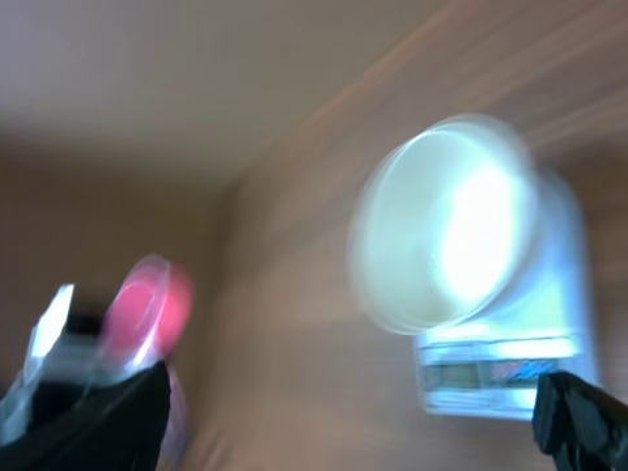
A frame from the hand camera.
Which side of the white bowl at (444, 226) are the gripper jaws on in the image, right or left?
Left
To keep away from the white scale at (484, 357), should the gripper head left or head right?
Left
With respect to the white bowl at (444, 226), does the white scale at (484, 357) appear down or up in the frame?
Down
